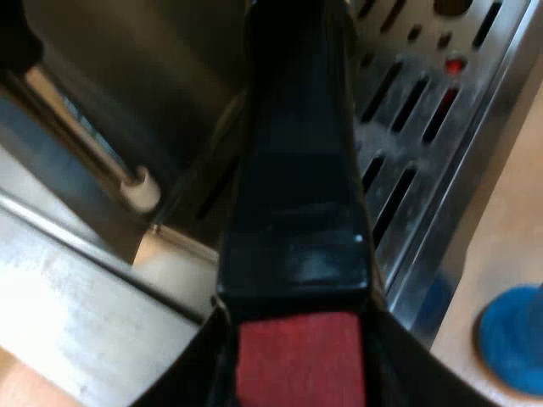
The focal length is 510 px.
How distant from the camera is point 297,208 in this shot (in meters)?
0.089

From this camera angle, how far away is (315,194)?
0.091 meters

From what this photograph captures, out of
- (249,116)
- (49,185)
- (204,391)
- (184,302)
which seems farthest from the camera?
(184,302)

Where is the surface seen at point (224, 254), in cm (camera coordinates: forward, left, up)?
(8.6, 0.9, -0.6)

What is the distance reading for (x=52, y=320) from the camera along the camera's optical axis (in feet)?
0.780

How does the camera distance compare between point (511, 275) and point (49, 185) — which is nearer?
point (49, 185)

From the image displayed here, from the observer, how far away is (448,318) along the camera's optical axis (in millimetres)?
259

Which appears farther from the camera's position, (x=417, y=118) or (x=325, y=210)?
(x=417, y=118)

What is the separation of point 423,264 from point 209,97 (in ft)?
0.418

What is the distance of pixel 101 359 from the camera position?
225mm

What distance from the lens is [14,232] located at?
266mm

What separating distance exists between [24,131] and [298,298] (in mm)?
132

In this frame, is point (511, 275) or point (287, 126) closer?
point (287, 126)

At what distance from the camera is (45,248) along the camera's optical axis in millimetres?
258

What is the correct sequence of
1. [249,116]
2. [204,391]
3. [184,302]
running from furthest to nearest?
[184,302], [249,116], [204,391]

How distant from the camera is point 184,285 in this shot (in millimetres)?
233

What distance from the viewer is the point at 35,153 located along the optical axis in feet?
0.589

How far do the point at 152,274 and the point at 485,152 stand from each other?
16.3 centimetres

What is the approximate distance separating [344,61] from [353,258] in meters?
0.050

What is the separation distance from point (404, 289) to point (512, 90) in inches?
4.54

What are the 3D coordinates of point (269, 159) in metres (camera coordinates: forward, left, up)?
(0.096, 0.002, 0.011)

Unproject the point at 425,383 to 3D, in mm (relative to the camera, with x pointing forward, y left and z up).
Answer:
(78, -22, -25)

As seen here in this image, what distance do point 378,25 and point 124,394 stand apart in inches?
8.74
